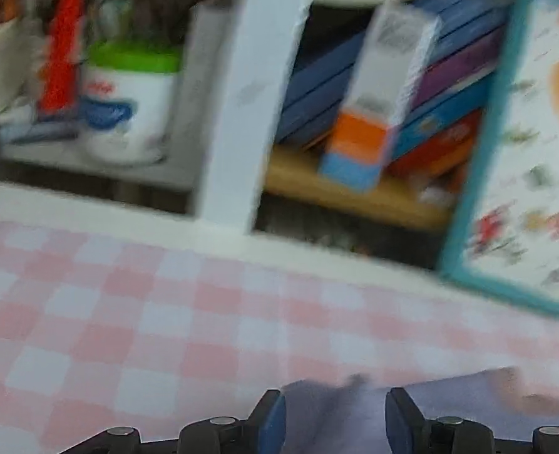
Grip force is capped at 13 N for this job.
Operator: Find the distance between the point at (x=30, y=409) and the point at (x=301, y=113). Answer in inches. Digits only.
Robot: 12.3
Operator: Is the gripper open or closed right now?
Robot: The gripper is open, with a gap between its fingers.
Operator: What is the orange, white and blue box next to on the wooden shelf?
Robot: It's next to a row of leaning books or book-like items.
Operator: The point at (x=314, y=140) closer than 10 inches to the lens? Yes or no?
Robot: no
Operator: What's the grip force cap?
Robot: 13 N
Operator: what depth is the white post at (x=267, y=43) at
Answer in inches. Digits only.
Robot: 11.4
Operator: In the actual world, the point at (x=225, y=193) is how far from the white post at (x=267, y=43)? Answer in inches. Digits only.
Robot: 4.3
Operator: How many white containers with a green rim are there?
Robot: Just one
